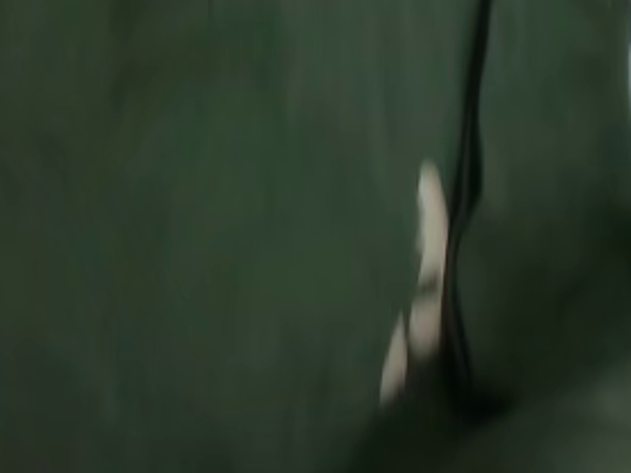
Operator: What's the z-distance of the surface at [417, 109] from the camera?
Robot: 40.9 centimeters.
Operator: distance camera the surface at [270, 290]
Robot: 33.3 centimeters.
Operator: Tell me how far into the scene the surface at [541, 89] sits, measured from the camera.
Robot: 48.0 centimeters.
Operator: Estimate depth: the surface at [132, 394].
Robot: 28.4 centimeters.
Operator: Distance of the navy green shirt at [141, 134] from the lens?
Robot: 29.7 centimeters.
Operator: Estimate, in the real 3D scene, the distance from the surface at [428, 148] to the navy green shirt at [141, 134].
Robot: 13.7 centimeters.
